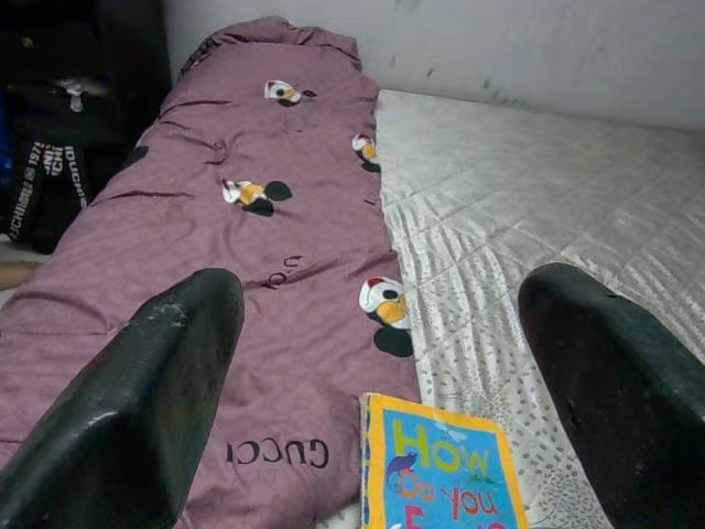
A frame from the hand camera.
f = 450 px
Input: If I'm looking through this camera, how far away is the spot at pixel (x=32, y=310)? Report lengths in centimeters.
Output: About 51.4 centimeters.
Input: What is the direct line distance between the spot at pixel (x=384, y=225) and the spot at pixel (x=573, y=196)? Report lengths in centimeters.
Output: That's roughly 49.7 centimeters.
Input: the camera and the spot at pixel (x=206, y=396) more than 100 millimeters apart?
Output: Nope.
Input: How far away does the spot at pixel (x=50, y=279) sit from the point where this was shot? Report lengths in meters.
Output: Somewhere near 0.550 meters.
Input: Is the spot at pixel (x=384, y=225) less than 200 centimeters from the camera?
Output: Yep.
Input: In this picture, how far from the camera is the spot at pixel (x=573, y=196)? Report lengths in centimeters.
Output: 97.4 centimeters.
